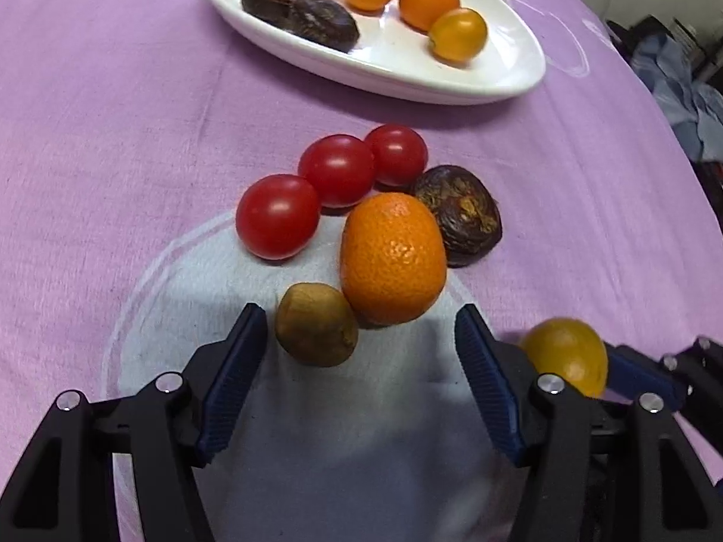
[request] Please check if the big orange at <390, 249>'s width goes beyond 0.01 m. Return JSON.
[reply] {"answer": true}
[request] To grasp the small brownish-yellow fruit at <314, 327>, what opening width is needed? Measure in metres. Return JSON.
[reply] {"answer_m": 0.026}
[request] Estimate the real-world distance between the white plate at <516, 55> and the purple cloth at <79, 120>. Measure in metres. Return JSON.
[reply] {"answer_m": 0.289}
